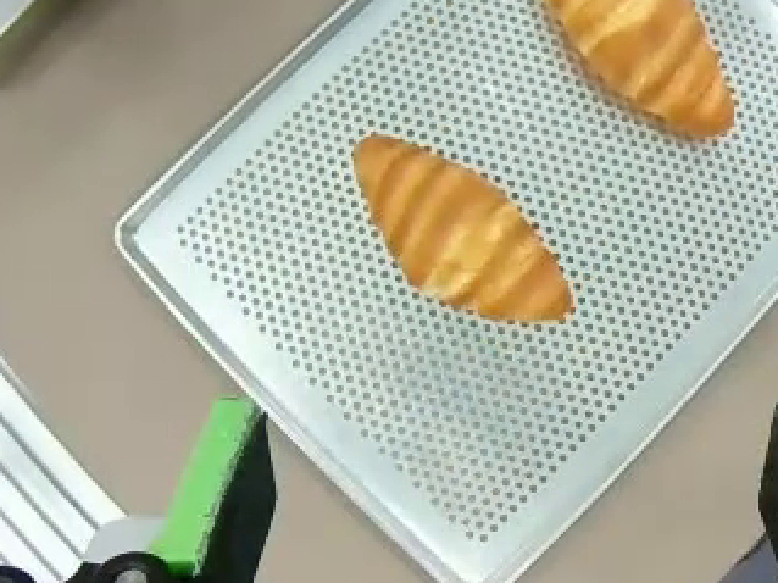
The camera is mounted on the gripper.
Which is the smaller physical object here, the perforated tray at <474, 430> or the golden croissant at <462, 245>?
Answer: The golden croissant.
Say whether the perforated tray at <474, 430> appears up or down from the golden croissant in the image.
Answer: Down.
